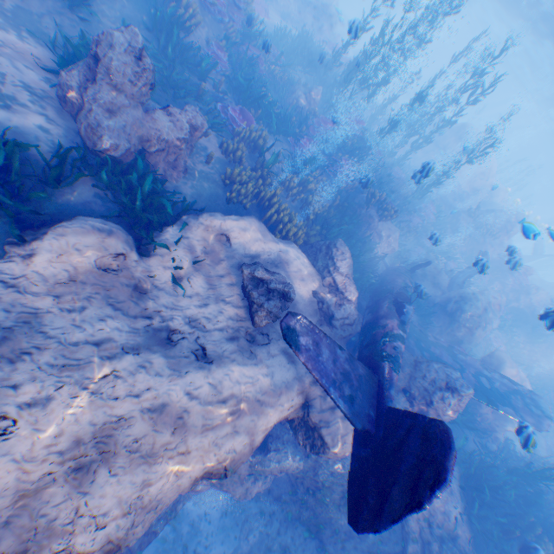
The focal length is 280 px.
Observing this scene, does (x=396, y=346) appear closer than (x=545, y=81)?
Yes

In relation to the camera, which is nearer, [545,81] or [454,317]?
[454,317]

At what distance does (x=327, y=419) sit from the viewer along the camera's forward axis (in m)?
6.21

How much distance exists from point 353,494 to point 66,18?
1316 cm

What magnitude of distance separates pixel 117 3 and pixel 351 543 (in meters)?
19.1

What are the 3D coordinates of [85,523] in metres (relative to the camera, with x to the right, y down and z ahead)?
(-2.48, 3.19, 3.58)

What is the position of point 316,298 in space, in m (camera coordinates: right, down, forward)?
(1.15, 0.62, 8.12)

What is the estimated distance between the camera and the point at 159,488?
4.23m

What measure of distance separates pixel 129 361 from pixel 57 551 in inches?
91.6

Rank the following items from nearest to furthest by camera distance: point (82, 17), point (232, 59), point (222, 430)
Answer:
point (222, 430), point (82, 17), point (232, 59)

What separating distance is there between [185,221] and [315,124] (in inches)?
426

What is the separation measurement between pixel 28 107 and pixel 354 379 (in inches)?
337

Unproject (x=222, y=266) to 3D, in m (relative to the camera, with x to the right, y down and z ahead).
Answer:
(-1.34, -0.27, 6.86)

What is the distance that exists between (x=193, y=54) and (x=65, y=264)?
9.88 meters

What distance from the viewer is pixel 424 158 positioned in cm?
2755

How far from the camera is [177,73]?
396 inches

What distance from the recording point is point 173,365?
4.66m

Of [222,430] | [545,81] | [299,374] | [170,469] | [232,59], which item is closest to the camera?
[170,469]

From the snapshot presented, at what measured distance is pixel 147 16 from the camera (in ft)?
31.5

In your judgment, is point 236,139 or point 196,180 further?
point 236,139

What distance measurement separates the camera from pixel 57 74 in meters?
6.61

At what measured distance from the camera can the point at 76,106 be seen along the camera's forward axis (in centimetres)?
616

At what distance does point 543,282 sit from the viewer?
94.9ft
